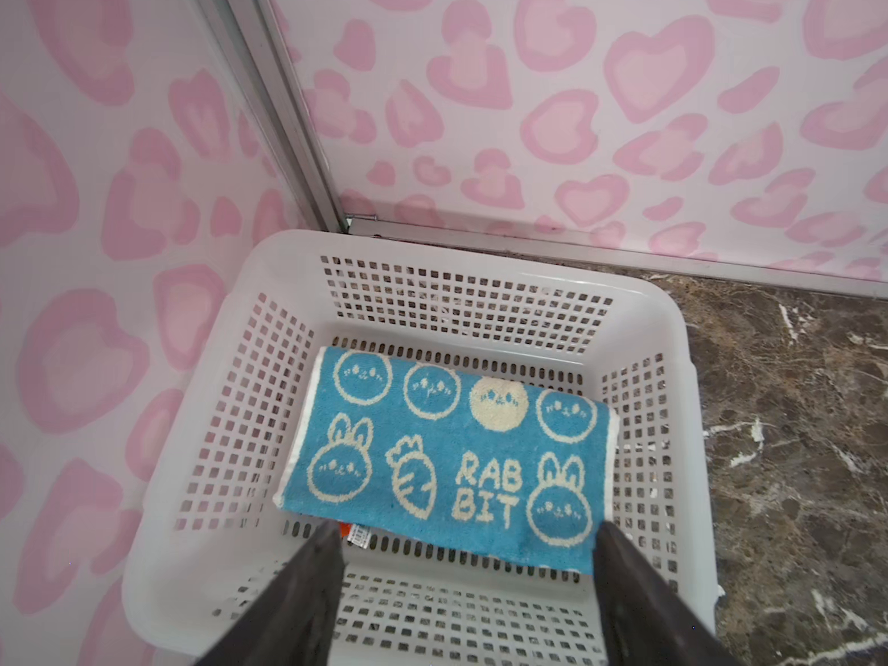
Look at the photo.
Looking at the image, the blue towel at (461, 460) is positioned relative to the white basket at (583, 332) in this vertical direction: down.
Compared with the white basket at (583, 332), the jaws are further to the left in the image.
